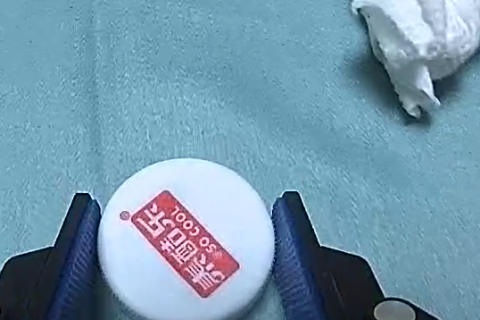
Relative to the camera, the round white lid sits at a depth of 5 inches.
